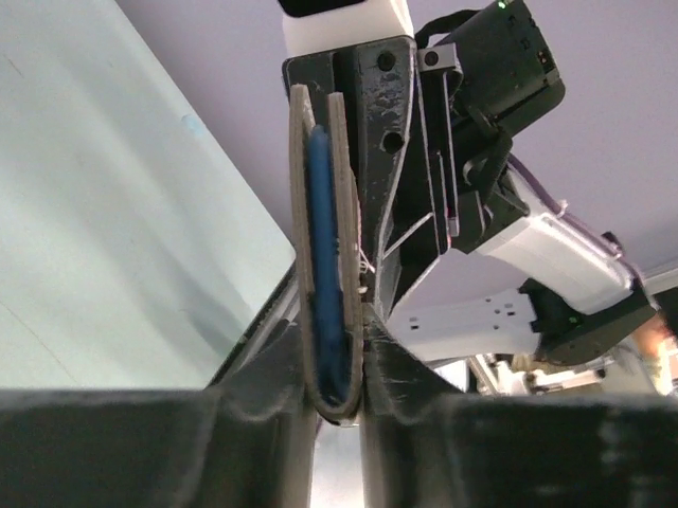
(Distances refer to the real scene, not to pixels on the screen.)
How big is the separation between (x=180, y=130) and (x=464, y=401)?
70.1 cm

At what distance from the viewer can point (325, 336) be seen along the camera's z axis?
0.337ft

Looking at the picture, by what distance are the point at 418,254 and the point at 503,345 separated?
30.7cm

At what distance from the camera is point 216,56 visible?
2.348 feet

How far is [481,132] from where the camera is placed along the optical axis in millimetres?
282

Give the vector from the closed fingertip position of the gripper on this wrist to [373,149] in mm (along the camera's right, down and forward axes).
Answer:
(14, -61, 32)

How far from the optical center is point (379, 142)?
182 millimetres

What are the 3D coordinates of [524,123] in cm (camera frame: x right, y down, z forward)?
(11.5, -8.1, 27.8)

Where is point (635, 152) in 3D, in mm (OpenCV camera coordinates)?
(431, -147, 652)

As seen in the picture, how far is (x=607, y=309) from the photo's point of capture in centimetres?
42.8

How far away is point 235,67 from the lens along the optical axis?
0.72m

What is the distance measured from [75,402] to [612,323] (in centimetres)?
48.0

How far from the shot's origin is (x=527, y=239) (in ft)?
1.15

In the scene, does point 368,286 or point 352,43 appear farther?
point 352,43

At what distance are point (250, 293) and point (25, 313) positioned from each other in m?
0.29

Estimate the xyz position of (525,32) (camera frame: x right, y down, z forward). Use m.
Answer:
(0.099, -0.117, 0.238)

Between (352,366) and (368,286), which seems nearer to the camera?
(352,366)

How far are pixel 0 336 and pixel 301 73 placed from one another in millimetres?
335

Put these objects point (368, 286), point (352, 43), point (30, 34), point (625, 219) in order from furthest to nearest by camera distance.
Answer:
1. point (625, 219)
2. point (30, 34)
3. point (352, 43)
4. point (368, 286)

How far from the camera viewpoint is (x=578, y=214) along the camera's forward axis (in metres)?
0.71

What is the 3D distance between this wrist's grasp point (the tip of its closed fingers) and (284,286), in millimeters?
577

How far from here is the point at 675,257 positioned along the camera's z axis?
0.71 m

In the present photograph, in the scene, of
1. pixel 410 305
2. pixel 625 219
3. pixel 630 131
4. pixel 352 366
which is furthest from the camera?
pixel 410 305

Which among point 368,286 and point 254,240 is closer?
point 368,286

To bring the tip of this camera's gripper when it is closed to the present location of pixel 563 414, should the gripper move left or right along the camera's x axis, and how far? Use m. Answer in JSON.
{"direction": "right", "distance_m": 0.016}

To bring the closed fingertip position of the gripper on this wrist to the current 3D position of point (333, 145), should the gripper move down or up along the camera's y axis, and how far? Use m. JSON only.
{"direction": "up", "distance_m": 0.046}
